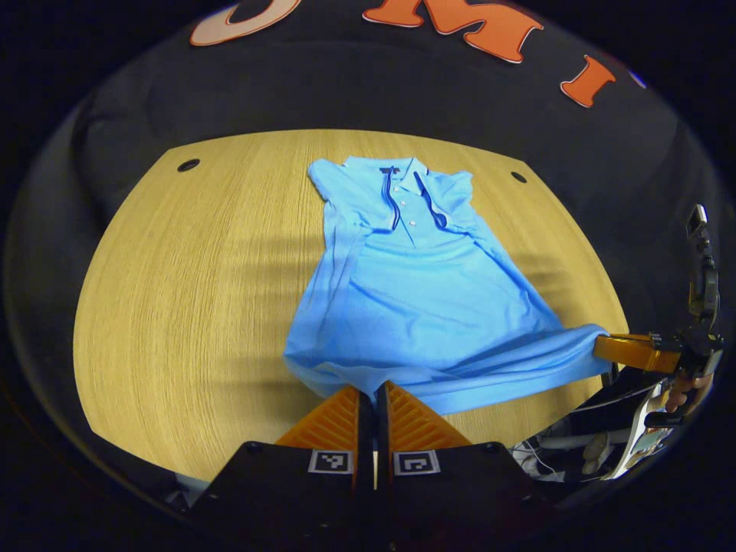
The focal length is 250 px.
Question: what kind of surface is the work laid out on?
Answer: It's a light wood-grain tabletop with dark round holes near its far corners.

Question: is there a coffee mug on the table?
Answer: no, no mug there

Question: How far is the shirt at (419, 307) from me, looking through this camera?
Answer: 0.297 metres

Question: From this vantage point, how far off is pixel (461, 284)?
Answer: 0.327 metres

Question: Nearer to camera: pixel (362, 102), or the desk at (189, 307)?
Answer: The desk at (189, 307)

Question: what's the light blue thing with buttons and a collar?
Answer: That's a short-sleeved polo shirt.

